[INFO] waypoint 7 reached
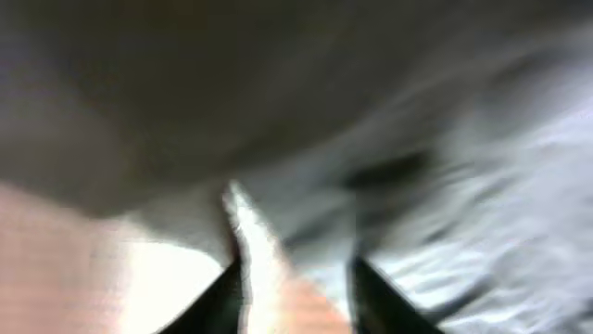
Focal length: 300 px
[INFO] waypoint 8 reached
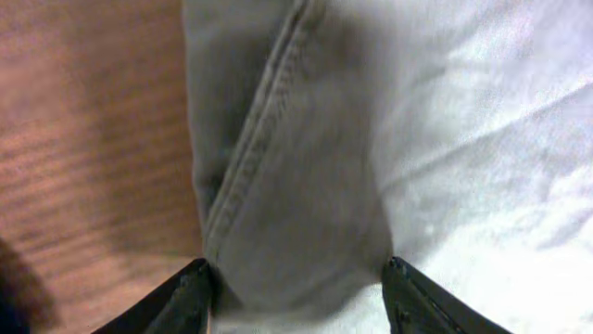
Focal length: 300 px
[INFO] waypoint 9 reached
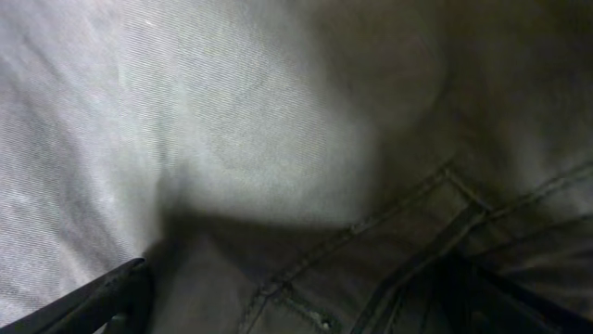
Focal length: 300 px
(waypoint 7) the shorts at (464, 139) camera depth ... 0.086 m
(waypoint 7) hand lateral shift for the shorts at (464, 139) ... right by 0.048 m
